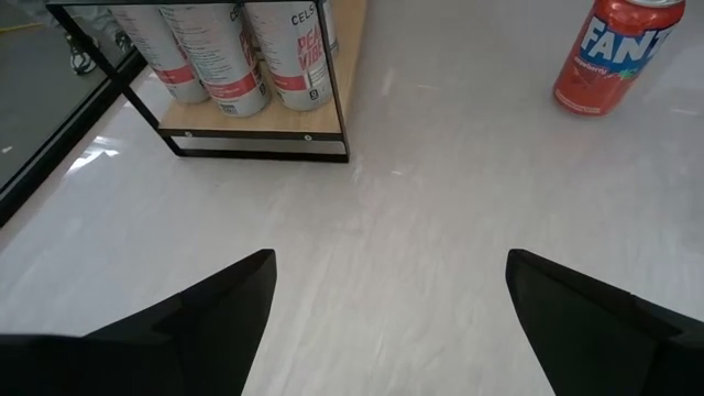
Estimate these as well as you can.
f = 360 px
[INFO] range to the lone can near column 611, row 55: 30.8 centimetres
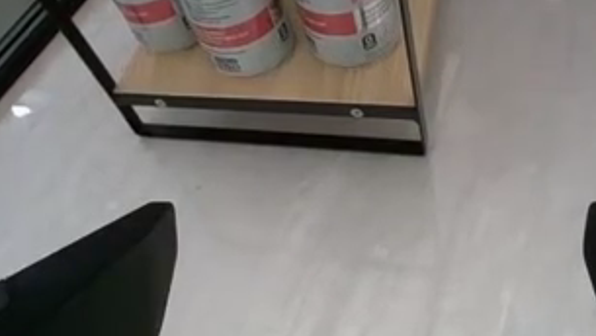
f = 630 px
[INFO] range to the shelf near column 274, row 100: 37.2 centimetres
